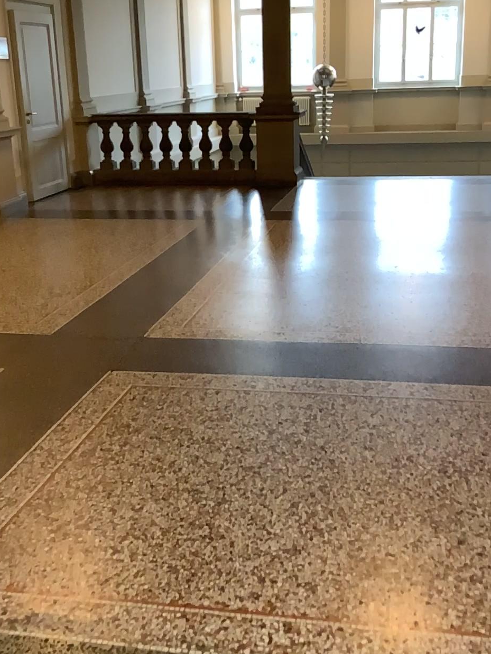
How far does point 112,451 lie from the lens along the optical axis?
3.40m

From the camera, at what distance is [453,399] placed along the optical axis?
12.5 ft

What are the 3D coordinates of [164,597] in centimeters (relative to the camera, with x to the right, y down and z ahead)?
(-23, 78, 246)

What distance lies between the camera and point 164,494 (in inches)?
120

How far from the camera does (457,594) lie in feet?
7.98

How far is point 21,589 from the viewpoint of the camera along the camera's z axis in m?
2.52

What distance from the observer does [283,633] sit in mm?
2294

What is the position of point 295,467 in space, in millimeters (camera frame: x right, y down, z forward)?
(190, 535, 3227)

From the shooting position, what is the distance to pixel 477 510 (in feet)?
9.41

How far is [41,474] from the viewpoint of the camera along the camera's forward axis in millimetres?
3223

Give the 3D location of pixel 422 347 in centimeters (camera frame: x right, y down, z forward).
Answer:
(94, 11, 447)

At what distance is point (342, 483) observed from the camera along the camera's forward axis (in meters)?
3.10
